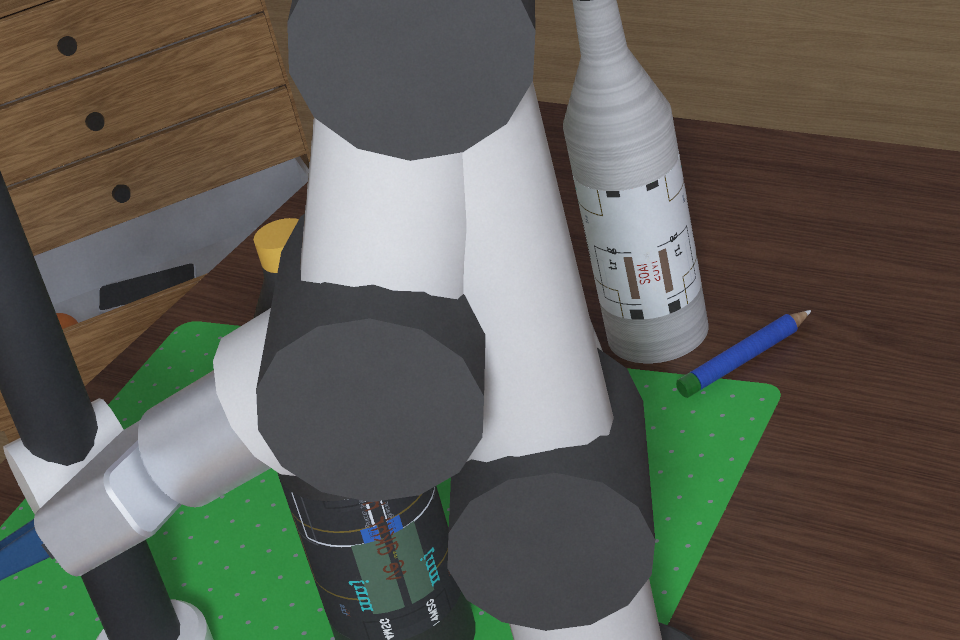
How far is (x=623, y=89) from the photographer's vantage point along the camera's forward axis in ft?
4.288

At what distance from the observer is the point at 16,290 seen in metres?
1.053

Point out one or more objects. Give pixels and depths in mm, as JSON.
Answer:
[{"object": "marker", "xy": [740, 353], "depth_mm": 1385}]

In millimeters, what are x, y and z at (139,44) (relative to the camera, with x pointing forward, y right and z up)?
(2763, -485, 392)

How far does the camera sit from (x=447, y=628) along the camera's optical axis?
1191 millimetres

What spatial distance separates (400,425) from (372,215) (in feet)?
0.324

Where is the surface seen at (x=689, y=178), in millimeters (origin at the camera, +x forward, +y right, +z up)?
(1616, 174, 118)

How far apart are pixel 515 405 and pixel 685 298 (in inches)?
18.80

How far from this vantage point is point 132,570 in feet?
3.876

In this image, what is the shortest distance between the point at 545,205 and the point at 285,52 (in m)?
2.999

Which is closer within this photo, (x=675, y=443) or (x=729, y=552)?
(x=729, y=552)

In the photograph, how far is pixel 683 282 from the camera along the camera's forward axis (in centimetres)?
138.9

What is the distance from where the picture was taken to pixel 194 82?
2821 mm

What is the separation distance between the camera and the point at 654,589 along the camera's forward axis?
1225 millimetres

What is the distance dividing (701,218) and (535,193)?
0.689m

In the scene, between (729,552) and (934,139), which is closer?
(729,552)

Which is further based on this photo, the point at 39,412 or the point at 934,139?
the point at 934,139

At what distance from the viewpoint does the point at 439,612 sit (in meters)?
1.181
